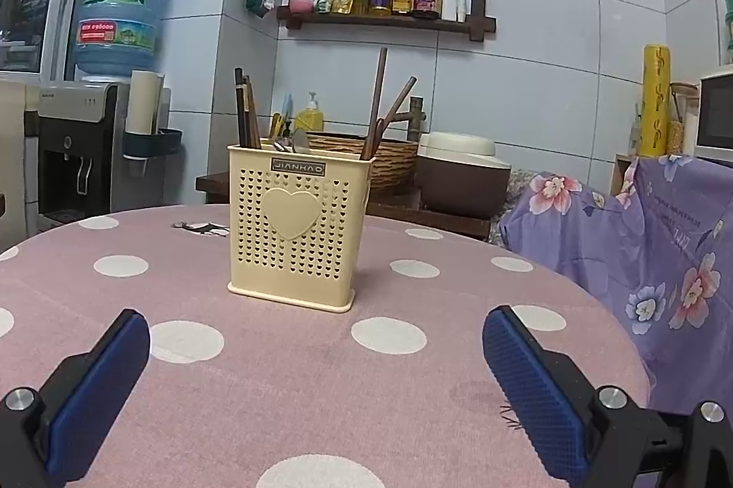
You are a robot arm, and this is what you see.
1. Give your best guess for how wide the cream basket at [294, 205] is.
The span of the cream basket at [294, 205] from edge to edge is 132 millimeters.
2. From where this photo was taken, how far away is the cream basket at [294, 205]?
The photo places the cream basket at [294, 205] at a depth of 397 millimeters.
